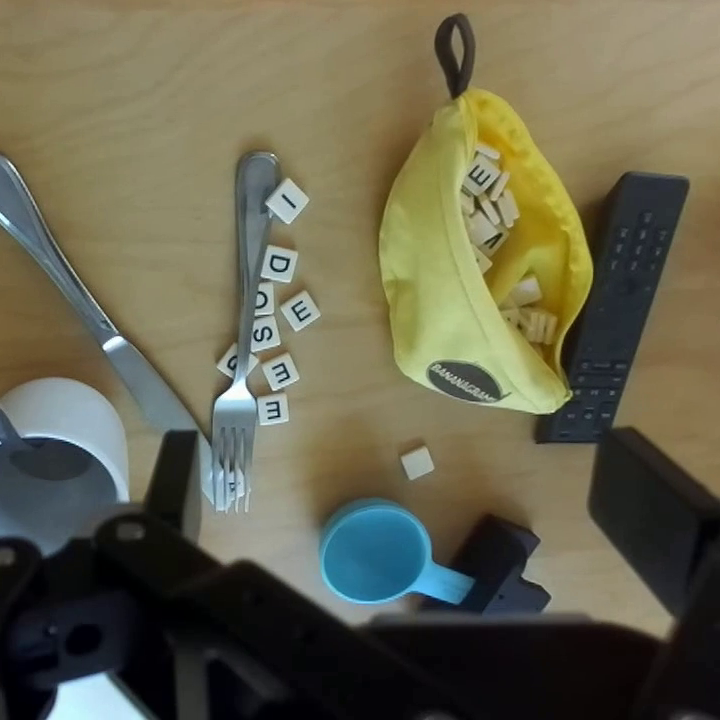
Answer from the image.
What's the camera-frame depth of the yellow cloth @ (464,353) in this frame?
I'd estimate 41.7 centimeters.
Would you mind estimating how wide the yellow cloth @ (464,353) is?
roughly 12.2 centimeters
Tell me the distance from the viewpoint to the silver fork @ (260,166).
40.0 centimeters or so.
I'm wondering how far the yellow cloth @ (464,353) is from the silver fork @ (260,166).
Around 15.5 centimeters.
